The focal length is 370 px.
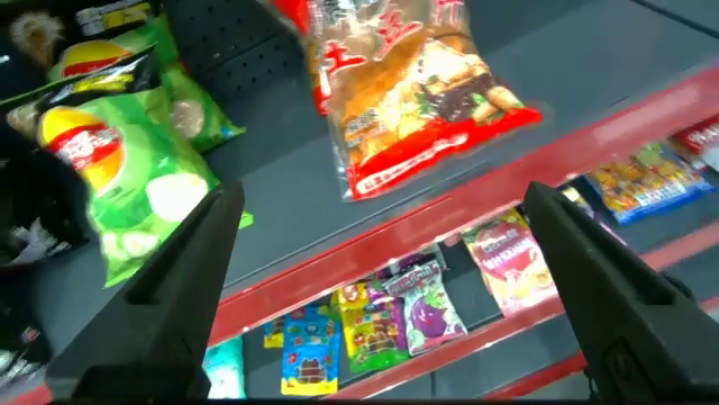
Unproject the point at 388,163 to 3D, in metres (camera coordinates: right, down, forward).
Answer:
(0.026, -0.039, 0.324)

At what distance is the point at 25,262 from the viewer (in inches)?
16.85

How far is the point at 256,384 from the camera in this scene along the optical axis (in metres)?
0.714

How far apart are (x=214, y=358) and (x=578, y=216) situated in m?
0.786

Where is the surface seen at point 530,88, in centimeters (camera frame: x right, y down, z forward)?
(16.1, -11.3, 34.6)

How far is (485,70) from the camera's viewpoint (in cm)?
30.4

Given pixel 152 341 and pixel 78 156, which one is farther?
pixel 78 156

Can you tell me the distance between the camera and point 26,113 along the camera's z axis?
355mm

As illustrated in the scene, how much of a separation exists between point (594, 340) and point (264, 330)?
2.384ft

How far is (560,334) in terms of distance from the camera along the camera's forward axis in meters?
0.924

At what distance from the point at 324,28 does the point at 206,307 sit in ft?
1.021

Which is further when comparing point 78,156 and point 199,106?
point 199,106

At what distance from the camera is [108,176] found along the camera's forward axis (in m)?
0.330

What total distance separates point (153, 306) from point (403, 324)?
639 millimetres

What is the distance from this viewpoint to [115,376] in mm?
63

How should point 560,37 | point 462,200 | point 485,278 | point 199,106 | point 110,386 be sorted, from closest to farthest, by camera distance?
point 110,386 < point 462,200 < point 560,37 < point 199,106 < point 485,278

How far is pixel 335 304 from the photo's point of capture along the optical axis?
0.726m

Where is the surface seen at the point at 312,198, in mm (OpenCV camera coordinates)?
(-44, -10, 356)

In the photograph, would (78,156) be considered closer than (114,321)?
No

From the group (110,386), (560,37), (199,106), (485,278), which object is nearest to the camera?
(110,386)

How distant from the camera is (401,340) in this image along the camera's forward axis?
65.0 centimetres

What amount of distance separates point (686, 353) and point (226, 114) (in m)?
0.516

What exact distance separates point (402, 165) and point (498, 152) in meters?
0.081
